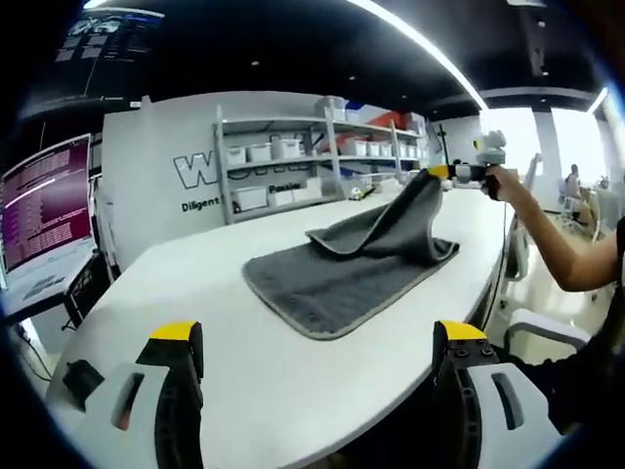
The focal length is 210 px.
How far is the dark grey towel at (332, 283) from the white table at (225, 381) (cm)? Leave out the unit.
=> 20.2
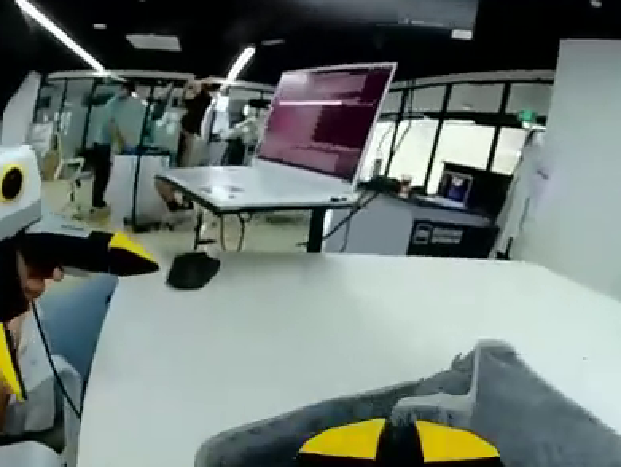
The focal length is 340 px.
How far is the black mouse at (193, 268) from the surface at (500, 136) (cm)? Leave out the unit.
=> 403.3
